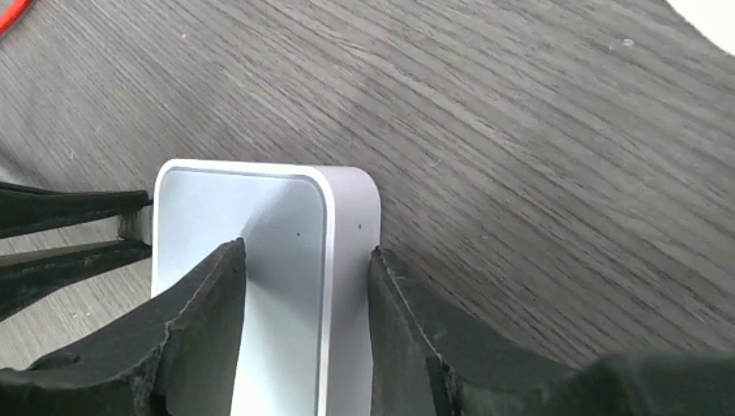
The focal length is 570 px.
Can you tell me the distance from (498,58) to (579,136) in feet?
0.086

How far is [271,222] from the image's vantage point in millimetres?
146

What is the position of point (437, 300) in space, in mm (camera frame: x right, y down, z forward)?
(12, 17, 105)

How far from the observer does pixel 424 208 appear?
14.8cm

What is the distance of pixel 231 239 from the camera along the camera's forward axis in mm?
155

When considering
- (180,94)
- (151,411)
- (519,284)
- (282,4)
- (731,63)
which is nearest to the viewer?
(151,411)

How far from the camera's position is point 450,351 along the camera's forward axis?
8.0 centimetres

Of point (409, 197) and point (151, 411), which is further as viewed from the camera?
point (409, 197)

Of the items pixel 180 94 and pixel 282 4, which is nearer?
pixel 282 4

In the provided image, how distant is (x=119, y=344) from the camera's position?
3.07 inches

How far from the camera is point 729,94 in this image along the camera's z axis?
4.46 inches

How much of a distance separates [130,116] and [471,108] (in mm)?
138

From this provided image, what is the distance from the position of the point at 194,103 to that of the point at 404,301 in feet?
0.404

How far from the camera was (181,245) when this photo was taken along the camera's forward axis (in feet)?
0.545

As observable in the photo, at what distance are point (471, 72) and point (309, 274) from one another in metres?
0.063

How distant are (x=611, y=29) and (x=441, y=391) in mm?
93

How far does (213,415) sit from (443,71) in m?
0.096

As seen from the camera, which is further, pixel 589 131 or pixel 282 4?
pixel 282 4

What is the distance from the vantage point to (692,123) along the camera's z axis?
0.382 ft

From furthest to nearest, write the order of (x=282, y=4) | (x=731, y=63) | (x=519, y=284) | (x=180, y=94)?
(x=180, y=94) → (x=282, y=4) → (x=519, y=284) → (x=731, y=63)

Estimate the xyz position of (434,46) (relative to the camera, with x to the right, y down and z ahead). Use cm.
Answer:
(1.7, -4.1, 14.4)

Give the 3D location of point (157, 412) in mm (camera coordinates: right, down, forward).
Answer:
(-25, 25, 66)

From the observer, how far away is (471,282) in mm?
142
